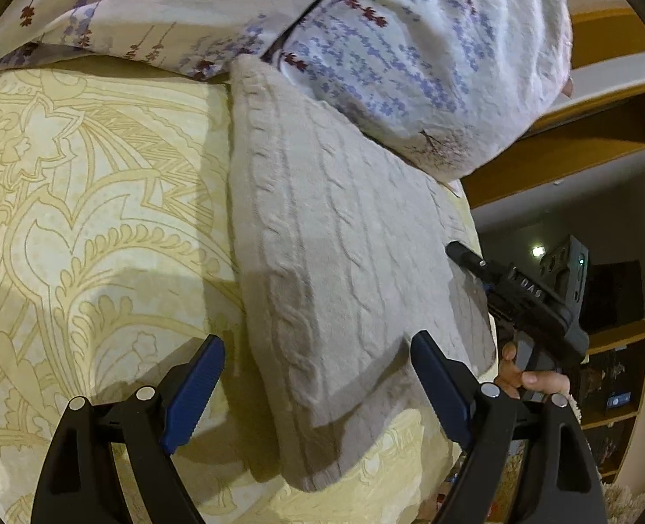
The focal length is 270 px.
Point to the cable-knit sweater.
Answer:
(341, 251)

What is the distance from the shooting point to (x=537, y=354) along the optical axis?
182 mm

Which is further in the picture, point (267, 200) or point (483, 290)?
point (483, 290)

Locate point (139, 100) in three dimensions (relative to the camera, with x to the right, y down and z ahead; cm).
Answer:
(-10.1, -9.0, 10.4)

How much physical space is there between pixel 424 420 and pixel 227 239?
25.1cm

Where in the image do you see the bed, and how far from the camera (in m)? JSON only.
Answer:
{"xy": [91, 207], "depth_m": 0.084}

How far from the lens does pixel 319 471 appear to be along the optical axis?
0.295 feet

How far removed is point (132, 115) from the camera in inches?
4.00

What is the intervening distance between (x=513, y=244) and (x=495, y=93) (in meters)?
3.55

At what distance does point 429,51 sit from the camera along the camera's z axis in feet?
0.49

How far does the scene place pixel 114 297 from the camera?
87 millimetres

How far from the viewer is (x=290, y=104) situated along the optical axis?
0.438ft

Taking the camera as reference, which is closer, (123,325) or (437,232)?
(123,325)

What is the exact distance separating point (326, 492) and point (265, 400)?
0.292 ft

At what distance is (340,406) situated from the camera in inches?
3.95

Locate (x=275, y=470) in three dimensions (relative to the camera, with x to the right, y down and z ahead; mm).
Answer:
(-25, 114, 113)

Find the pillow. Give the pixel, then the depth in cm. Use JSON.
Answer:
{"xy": [407, 58], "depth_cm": 15.4}

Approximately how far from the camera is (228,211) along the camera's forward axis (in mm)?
136

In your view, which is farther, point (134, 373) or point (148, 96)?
point (148, 96)

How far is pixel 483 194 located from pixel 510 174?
221 mm
